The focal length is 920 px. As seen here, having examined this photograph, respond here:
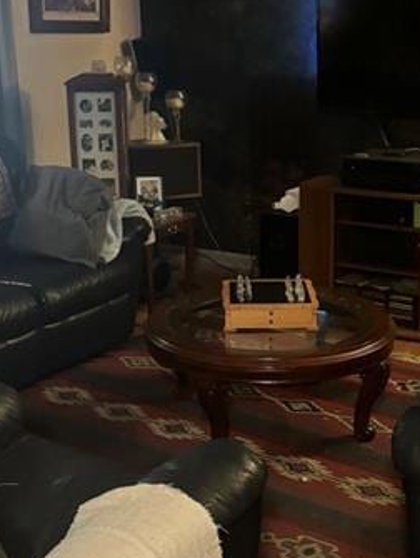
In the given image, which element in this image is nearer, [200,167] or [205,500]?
[205,500]

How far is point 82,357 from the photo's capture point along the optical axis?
165 inches

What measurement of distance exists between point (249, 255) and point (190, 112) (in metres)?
0.96

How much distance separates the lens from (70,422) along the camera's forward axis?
362 centimetres

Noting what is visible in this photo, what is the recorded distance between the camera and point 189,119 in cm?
577

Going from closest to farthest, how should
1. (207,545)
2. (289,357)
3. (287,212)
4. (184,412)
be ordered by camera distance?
(207,545) → (289,357) → (184,412) → (287,212)

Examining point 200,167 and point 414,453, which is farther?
point 200,167

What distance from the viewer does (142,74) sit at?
559 cm

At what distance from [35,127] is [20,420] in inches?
118

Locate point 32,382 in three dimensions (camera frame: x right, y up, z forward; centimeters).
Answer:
(-75, -44, 397)

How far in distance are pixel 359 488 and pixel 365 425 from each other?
36 cm

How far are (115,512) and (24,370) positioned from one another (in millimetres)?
2096

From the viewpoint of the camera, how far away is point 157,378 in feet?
13.2

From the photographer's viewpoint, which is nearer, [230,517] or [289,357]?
[230,517]

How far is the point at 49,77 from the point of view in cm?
530

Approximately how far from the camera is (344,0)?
478 centimetres

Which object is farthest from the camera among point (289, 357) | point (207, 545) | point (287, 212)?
point (287, 212)

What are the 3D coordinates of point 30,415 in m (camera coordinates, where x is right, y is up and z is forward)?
(-0.71, -0.54, 3.69)

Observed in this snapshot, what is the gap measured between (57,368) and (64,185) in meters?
0.92

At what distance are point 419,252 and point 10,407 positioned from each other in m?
2.71

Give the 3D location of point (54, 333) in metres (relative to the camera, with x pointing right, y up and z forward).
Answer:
(-0.66, -0.24, 3.98)

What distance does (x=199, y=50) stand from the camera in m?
5.62

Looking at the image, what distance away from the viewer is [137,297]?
4.54m
